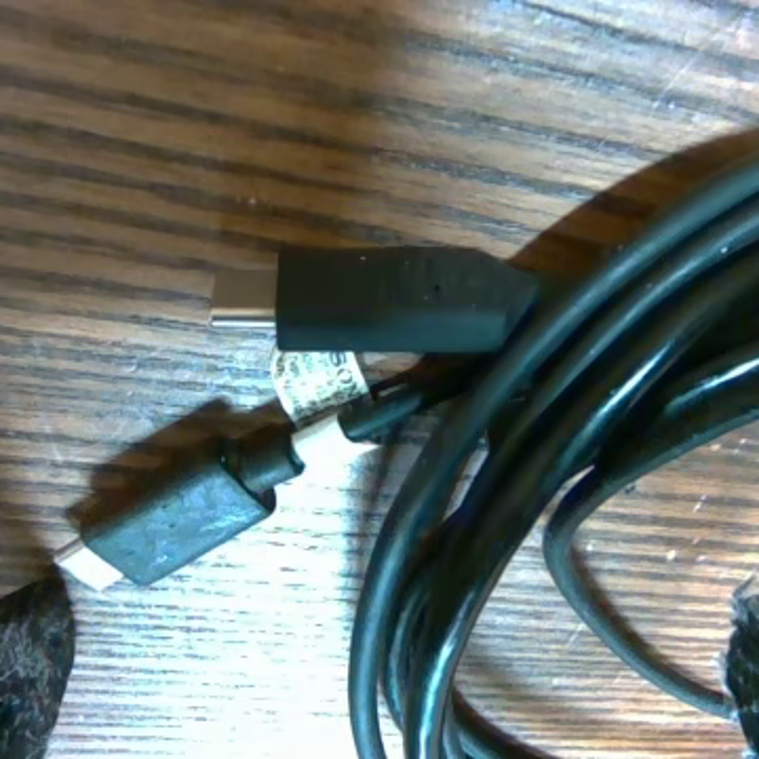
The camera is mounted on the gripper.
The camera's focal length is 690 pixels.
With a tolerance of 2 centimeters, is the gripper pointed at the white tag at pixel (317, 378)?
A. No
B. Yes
A.
